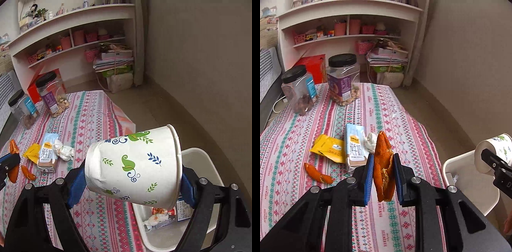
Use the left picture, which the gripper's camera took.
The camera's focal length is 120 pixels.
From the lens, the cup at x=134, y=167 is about 8.8 cm away.
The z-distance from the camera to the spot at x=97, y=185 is 9.0 cm.
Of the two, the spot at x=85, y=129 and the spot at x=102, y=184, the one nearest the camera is the spot at x=102, y=184.
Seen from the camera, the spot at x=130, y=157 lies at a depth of 9.2 cm.
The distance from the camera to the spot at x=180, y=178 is 7.9 cm.
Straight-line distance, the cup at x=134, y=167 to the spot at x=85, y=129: 30.4 cm.
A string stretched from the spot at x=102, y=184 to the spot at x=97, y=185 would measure 0.5 cm.
